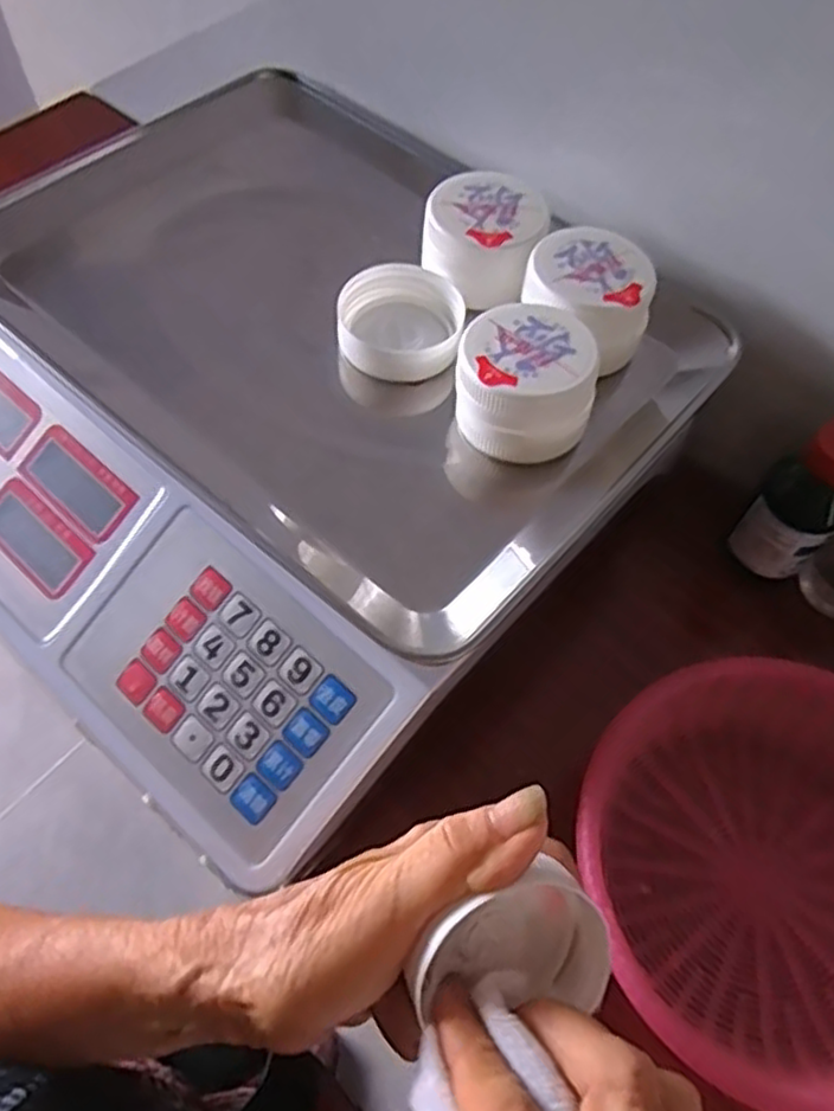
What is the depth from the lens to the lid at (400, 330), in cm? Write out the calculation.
Edges: (336, 323), (465, 323)
Actual size across the line of sight ≈ 6.1 cm
Size in pixels = 465 − 336 = 129 px
Focal length ≈ 790 px
Distance from the camera = focal length × actual size ÷ size in pixels = 790 × 6.1 ÷ 129 = 37.4 cm
